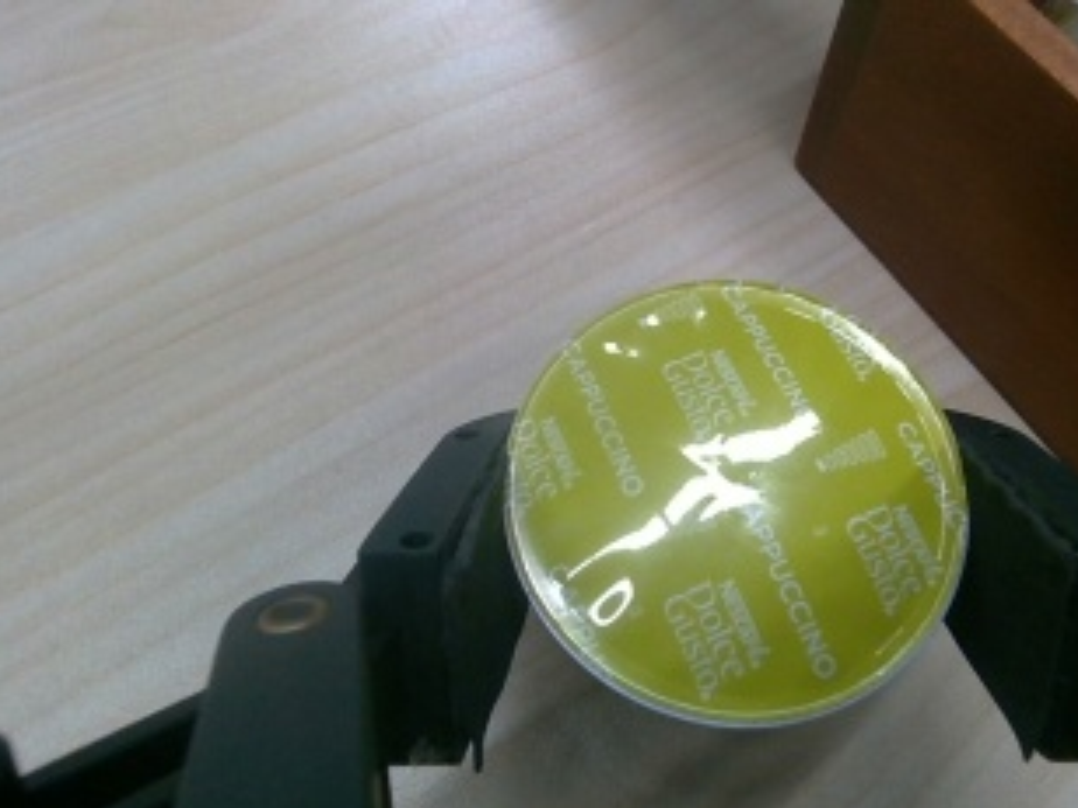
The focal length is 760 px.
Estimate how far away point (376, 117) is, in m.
0.148
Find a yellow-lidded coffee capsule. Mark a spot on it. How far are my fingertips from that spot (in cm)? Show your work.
Where the fingertips would meet: pixel (719, 470), depth ≈ 11.4 cm
Yellow-lidded coffee capsule: pixel (740, 512), depth ≈ 7.9 cm
Forward = object depth - fingertip depth = 7.9 - 11.4 = -3.5 cm
Right of the fingertips ≈ -0.1 cm
Down from the fingertips ≈ 0.2 cm
Straight-line distance = √(forward² + right² + down²) = √((-3.5)² + (-0.1)² + 0.2²) = 3.5 cm
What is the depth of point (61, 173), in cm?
13.8
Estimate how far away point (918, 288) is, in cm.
13.7
